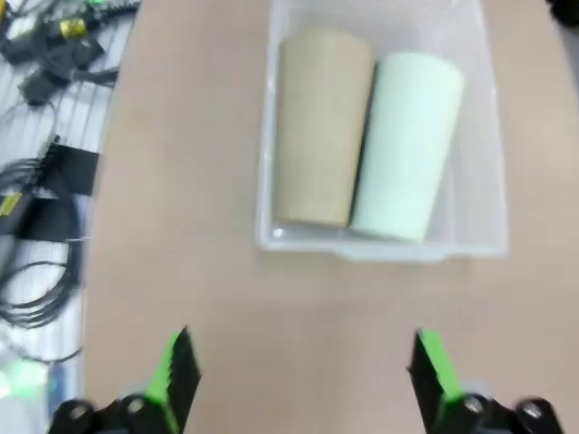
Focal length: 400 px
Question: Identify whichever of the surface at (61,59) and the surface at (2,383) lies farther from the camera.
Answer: Comparing the surface at (2,383) and the surface at (61,59), the more distant object is the surface at (61,59).

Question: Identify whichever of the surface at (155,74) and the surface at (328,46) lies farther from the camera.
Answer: Comparing the surface at (328,46) and the surface at (155,74), the more distant object is the surface at (155,74).

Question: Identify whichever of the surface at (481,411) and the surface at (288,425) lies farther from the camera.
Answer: Comparing the surface at (288,425) and the surface at (481,411), the more distant object is the surface at (288,425).

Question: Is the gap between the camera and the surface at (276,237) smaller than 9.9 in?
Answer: no

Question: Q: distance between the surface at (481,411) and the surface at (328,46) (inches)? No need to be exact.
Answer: The real-world distance between the surface at (481,411) and the surface at (328,46) is approximately 11 in.

